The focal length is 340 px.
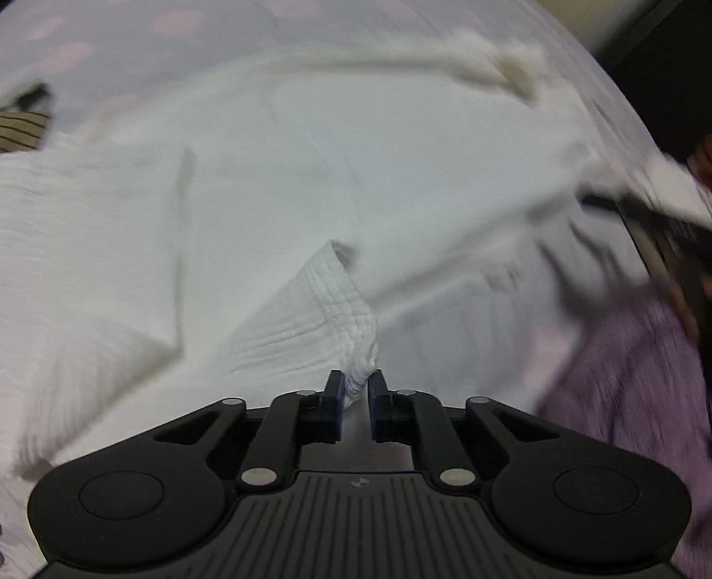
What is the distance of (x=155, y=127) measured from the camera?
21.3 cm

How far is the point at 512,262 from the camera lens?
0.871 ft

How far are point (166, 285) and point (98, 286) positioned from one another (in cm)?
5.5

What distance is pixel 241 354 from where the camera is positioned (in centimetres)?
17.4

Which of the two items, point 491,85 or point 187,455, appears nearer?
point 187,455

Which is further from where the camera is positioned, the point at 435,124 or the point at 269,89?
the point at 435,124

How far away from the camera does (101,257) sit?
0.590 ft

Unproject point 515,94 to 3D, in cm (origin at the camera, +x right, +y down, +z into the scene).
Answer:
(20.1, -25.0, 33.7)

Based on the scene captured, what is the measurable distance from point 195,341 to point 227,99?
0.658 feet

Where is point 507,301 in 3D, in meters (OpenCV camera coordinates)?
(0.122, 0.009, 0.251)

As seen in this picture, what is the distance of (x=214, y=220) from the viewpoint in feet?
0.67

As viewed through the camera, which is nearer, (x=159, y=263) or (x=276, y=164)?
(x=159, y=263)

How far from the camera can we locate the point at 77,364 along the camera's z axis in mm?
159

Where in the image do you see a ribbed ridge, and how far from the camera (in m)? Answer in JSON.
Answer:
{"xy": [325, 308], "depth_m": 0.174}

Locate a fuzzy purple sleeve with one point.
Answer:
(629, 371)

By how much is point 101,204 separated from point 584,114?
58.5 cm

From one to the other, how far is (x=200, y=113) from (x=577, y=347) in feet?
1.30

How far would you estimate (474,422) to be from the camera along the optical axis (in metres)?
0.08

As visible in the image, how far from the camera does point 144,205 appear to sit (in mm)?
193
